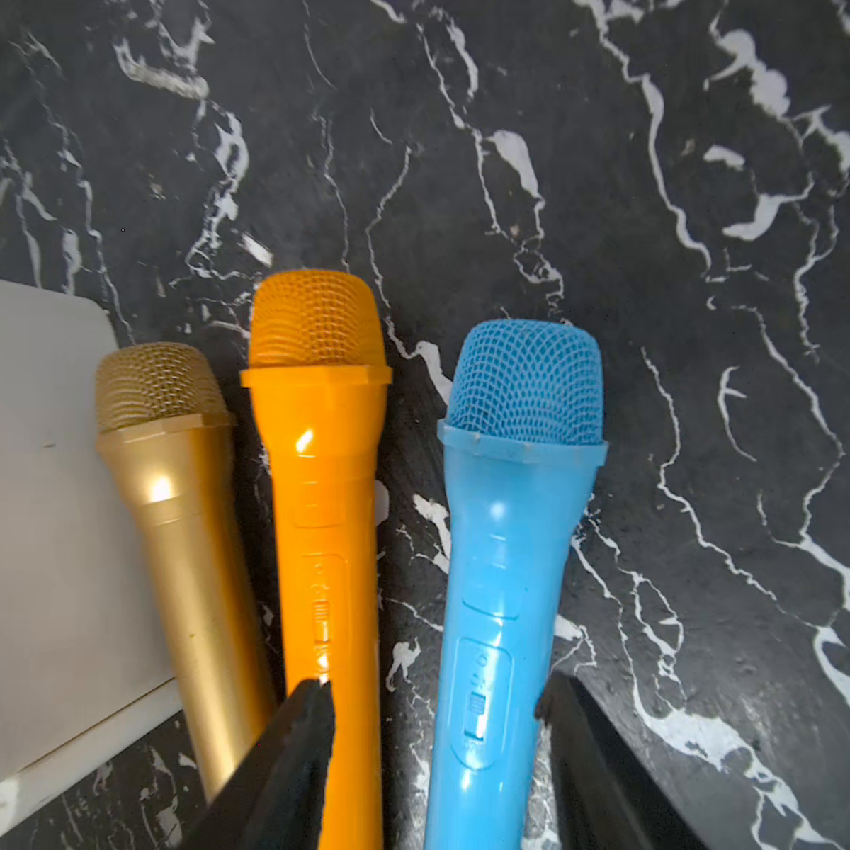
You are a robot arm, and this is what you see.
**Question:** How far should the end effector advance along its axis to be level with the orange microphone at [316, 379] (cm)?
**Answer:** 7.4 cm.

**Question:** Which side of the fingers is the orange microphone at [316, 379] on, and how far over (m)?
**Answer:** Left by 0.043 m.

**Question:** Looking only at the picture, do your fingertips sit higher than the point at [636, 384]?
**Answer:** No.

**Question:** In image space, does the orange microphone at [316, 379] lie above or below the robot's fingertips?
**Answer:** Above.

